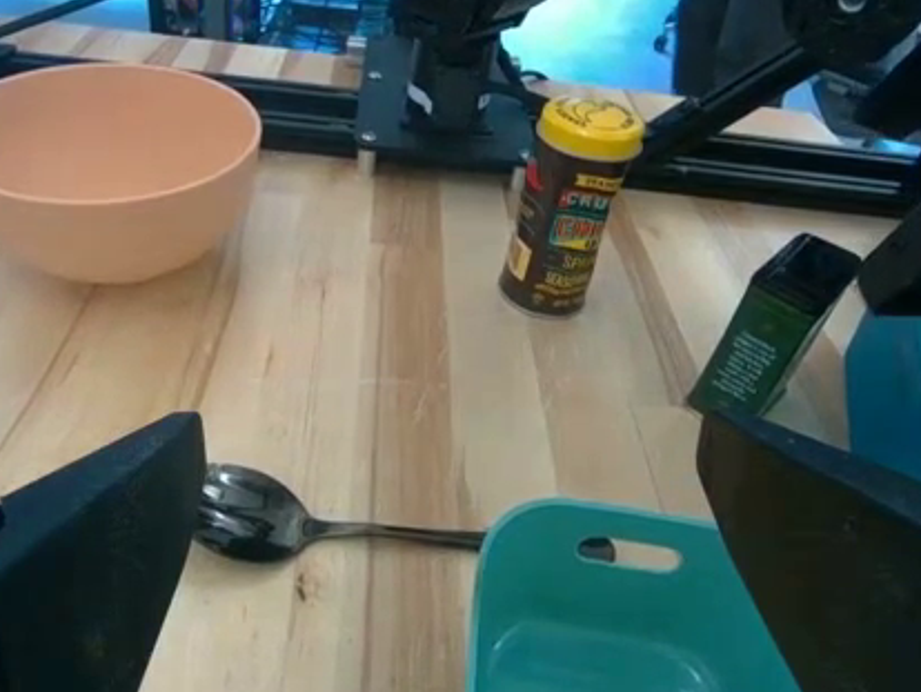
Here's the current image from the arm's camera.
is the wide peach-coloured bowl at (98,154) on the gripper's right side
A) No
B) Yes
A) No
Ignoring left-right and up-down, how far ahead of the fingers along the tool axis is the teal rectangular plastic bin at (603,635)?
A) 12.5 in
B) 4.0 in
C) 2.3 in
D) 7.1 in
B) 4.0 in
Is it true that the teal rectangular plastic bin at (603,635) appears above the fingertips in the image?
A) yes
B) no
B) no
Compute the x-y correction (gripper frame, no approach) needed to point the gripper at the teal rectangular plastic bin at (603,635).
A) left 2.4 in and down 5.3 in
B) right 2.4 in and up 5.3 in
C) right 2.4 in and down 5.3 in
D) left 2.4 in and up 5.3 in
C) right 2.4 in and down 5.3 in
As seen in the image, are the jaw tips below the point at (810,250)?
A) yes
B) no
A) yes
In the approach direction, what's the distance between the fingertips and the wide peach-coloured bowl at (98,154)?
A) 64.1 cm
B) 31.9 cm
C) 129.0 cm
B) 31.9 cm
